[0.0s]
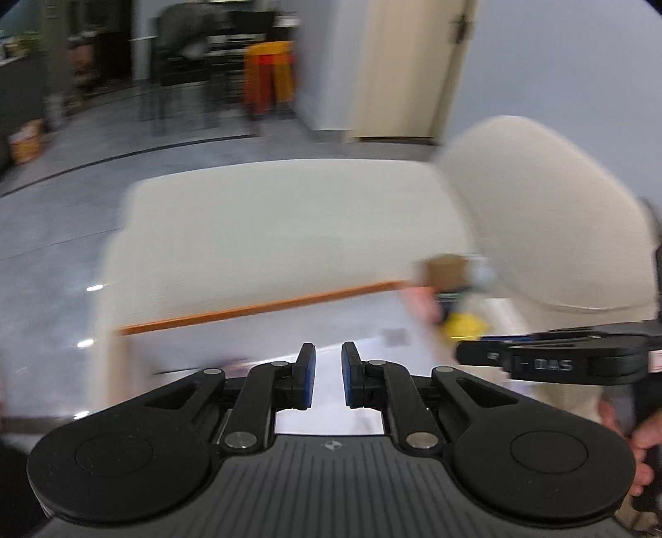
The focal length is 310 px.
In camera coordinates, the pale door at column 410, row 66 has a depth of 163.4 cm.
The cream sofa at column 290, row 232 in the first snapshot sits 42.5 cm from the camera.
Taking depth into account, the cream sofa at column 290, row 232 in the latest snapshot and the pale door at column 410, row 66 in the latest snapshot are 184.0 cm apart.
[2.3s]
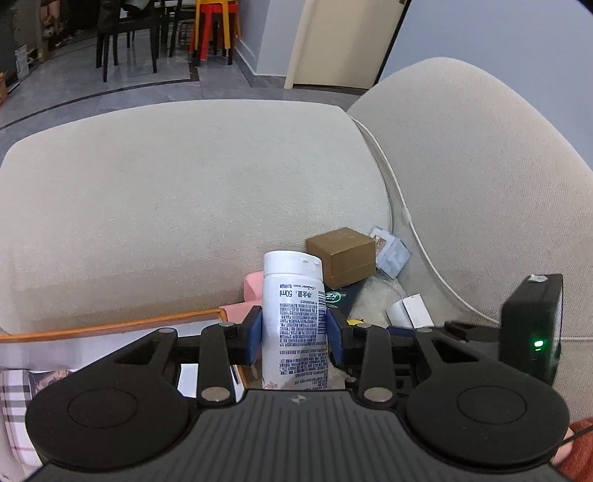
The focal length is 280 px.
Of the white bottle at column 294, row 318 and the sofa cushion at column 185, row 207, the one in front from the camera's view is the white bottle.
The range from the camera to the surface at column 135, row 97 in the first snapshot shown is 238.5 cm.
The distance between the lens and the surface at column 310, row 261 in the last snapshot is 14.8 cm.
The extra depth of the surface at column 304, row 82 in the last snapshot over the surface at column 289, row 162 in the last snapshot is 128.7 cm.
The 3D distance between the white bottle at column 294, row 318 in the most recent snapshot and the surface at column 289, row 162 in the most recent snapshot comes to 24.4 cm.
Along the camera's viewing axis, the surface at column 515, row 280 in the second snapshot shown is 23.1 cm out.
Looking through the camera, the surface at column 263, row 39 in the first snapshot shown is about 183.4 cm away.
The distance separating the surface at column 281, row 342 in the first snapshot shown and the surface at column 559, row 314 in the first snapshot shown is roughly 39.6 cm.
